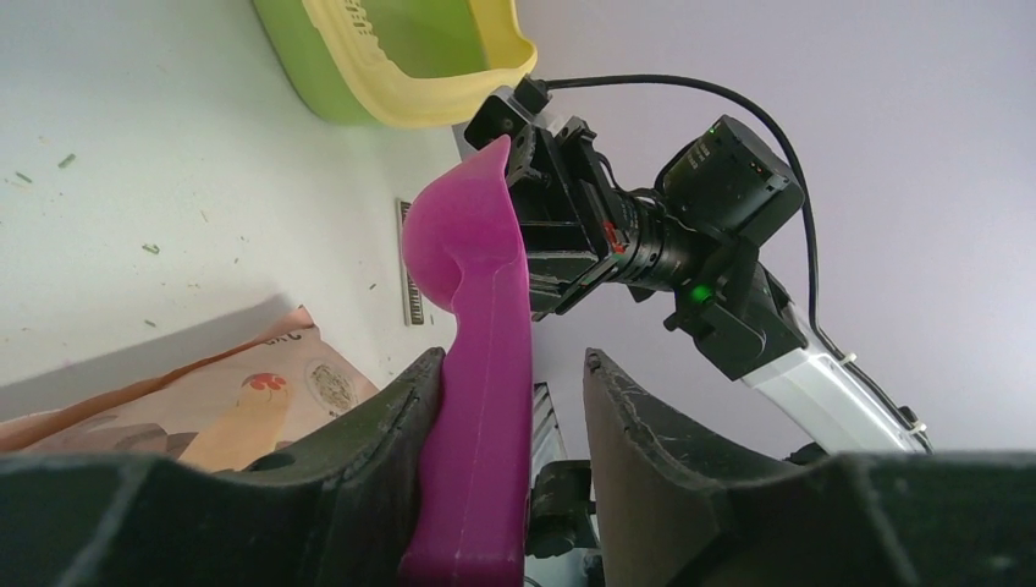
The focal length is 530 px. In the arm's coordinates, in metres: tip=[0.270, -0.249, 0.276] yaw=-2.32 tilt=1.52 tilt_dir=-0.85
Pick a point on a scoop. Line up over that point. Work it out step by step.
Scoop: pixel (462, 235)
Where the gripper would land: (7, 471)
Offset right in the image ≈ -0.007 m (as if seen from straight overhead; perspective puts the point's pixel right of the landing spot)
Offset up in the image ≈ 0.046 m
Image right, in the arm's axes = (cos(yaw), sin(yaw)) = (cos(-2.32), sin(-2.32)) = (-0.681, -0.732)
Image up, in the arm's axes = (-sin(yaw), cos(yaw)) = (0.732, -0.681)
Move = offset right × image right + offset up × image up = -0.007 × (-0.681, -0.732) + 0.046 × (0.732, -0.681) = (0.038, -0.026) m
New position = tip + move = (0.270, -0.249) + (0.038, -0.026) = (0.308, -0.275) m
Length of the move = √(0.038² + (-0.026)²) = 0.046 m
Already lined up (within 0.02 m)? 0.046 ≥ 0.02, so no
